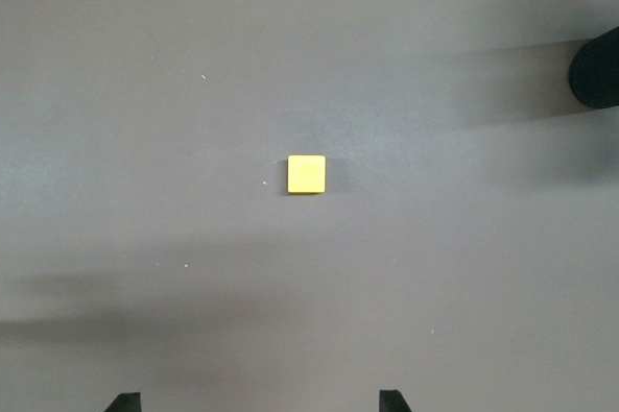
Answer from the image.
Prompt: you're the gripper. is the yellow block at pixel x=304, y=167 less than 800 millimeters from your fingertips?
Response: Yes.

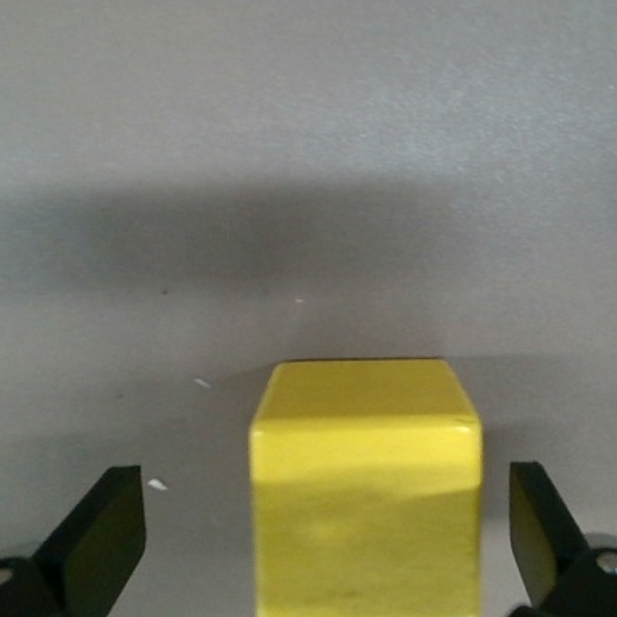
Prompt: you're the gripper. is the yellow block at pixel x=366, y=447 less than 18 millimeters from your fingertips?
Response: No.

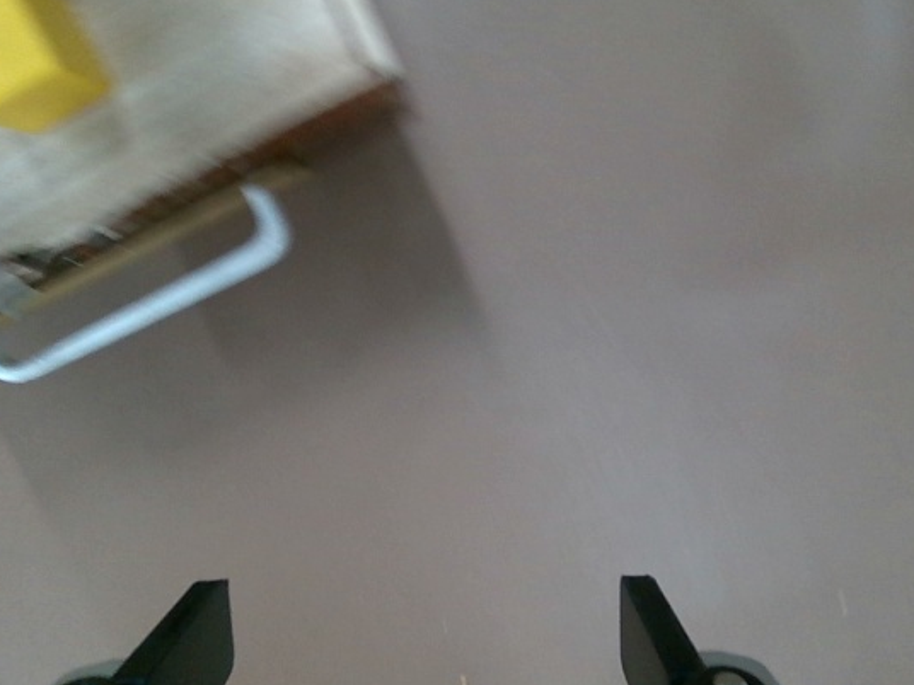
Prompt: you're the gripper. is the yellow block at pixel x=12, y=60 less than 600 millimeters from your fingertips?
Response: Yes.

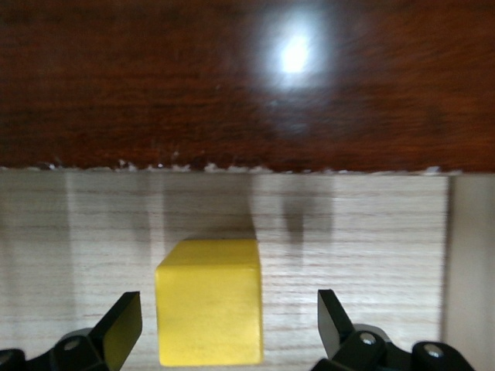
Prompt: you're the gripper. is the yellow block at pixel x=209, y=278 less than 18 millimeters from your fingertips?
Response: No.

